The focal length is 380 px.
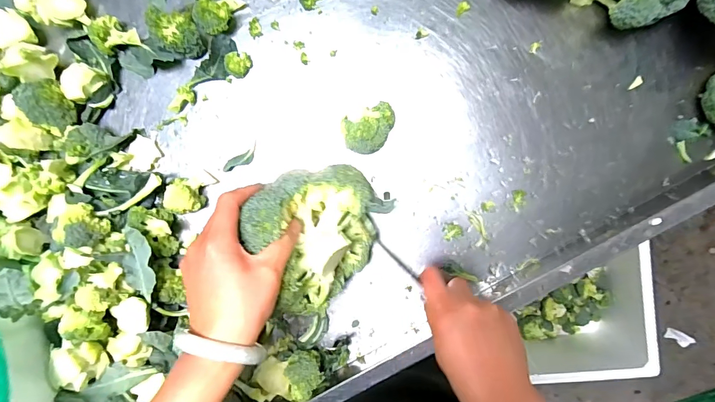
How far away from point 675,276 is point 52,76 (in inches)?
61.43

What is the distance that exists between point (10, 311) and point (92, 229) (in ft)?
0.33

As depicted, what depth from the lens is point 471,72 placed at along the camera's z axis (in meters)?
0.43

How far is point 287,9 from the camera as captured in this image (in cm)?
44.7

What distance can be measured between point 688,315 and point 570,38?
1192mm

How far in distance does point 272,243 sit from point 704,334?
4.732ft

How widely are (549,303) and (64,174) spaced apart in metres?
1.14

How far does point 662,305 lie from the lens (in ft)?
3.91

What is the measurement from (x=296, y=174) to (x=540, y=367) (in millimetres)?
1076

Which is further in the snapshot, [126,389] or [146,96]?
[146,96]

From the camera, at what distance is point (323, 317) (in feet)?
1.51

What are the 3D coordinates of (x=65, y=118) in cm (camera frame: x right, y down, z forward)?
(-33.6, -9.4, 43.7)

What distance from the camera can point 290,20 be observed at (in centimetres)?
44.6

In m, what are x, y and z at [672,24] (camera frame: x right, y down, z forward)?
(0.345, -0.194, 0.418)

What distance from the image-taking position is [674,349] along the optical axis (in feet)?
3.74

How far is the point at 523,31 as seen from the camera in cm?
43.2

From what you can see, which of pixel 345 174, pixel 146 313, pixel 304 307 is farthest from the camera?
pixel 146 313

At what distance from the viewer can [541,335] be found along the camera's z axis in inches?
43.53

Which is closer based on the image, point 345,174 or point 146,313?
point 345,174

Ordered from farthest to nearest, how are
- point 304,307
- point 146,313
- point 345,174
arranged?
point 146,313, point 304,307, point 345,174

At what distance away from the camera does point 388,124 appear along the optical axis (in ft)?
1.36

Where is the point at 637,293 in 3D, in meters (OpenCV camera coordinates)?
(0.688, 0.228, 0.936)

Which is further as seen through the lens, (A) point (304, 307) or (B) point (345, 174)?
(A) point (304, 307)
